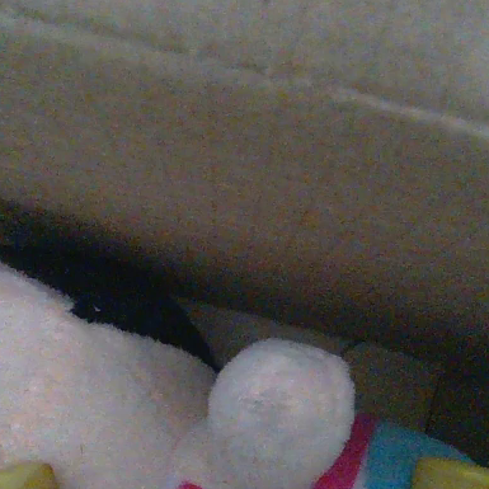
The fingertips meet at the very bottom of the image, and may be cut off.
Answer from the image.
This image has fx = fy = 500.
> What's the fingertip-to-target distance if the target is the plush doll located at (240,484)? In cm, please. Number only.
0.6
